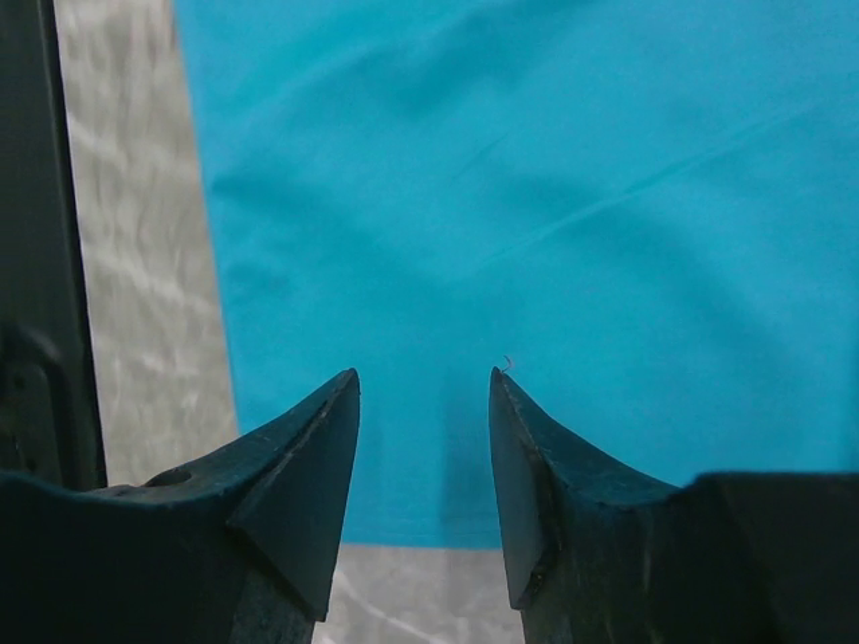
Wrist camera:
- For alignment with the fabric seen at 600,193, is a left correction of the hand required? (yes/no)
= No
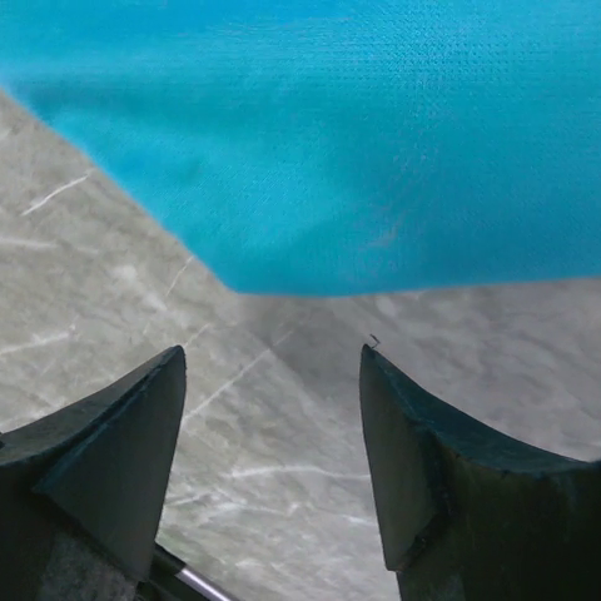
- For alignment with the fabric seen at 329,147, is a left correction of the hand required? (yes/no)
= No
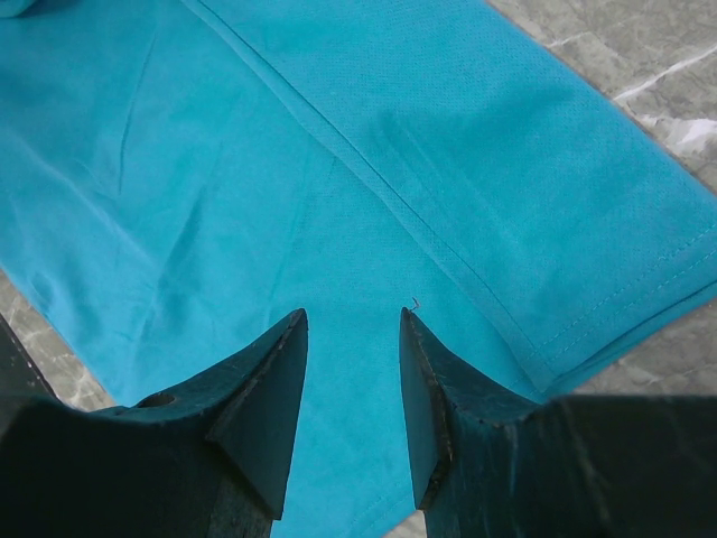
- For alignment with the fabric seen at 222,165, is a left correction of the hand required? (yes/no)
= Yes
